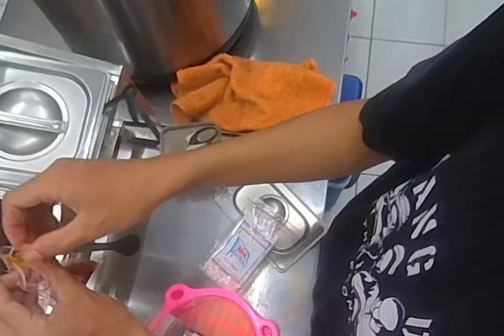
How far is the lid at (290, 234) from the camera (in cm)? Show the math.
Edges: (214, 199), (325, 199)
Actual size ≈ 18.8 cm
Size in the image = 325 − 214 = 111 px
Focal length ≈ 420 px
Distance = focal length × actual size ÷ size in the image = 420 × 18.8 ÷ 111 = 71.1 cm
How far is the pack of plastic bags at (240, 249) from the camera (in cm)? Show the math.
Edges: (282, 202), (217, 284)
Actual size ≈ 17.6 cm
Size in the image = √((282 − 217)² + (284 − 202)²) = 105 px
Distance = focal length × actual size ÷ size in the image = 420 × 17.6 ÷ 105 = 70.4 cm
